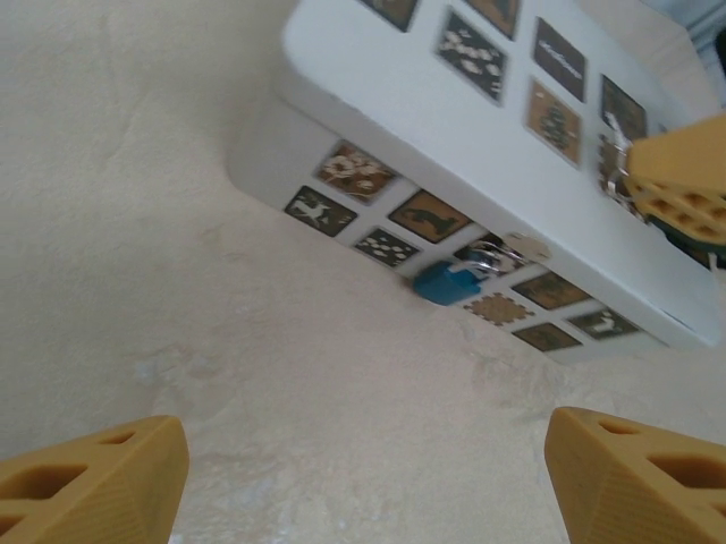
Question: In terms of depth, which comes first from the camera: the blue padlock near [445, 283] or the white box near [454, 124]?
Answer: white box

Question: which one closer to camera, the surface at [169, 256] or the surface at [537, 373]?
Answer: surface at [169, 256]

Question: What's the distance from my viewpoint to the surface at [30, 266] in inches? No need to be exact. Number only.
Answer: 6

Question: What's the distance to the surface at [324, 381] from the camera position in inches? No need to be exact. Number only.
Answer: 8

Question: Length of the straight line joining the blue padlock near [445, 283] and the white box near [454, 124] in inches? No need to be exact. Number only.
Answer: 3

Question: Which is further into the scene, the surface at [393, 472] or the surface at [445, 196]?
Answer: surface at [393, 472]

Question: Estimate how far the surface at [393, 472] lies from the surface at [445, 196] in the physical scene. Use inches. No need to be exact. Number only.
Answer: 5

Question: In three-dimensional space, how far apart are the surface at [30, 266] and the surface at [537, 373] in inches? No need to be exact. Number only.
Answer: 10

